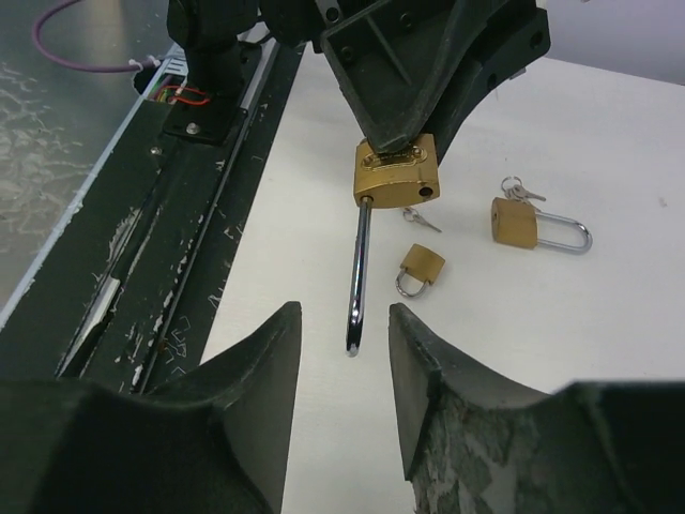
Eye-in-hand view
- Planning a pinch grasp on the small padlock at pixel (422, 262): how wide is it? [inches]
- 1.4 inches
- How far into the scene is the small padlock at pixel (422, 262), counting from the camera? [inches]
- Depth: 16.4 inches.
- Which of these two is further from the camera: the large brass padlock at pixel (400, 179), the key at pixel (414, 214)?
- The key lies farther out.
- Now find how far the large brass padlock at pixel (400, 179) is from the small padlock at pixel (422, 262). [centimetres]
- They're about 27.9 centimetres apart.
